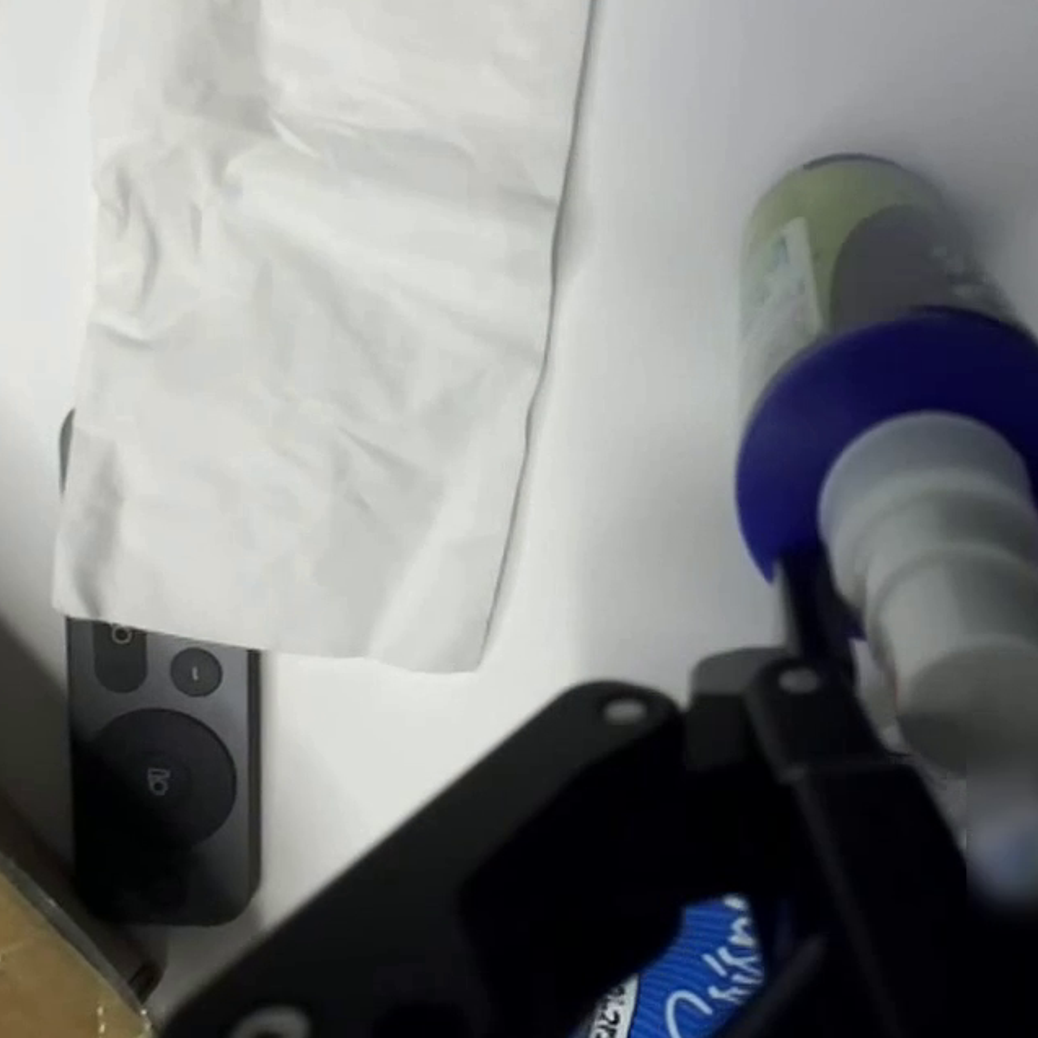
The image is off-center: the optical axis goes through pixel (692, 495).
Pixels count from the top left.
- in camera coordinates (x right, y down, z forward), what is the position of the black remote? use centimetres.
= (-13.7, 5.0, 30.6)
